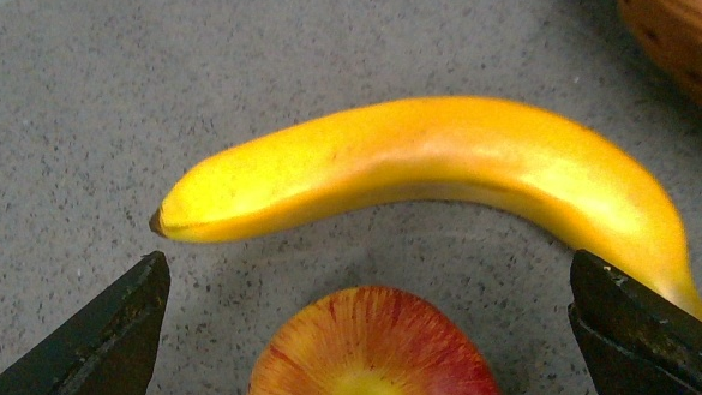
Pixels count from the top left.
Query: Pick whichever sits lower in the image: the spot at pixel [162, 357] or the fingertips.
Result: the spot at pixel [162, 357]
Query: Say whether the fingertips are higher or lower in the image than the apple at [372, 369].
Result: higher
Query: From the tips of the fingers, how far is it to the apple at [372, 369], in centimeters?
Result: 2.9 cm
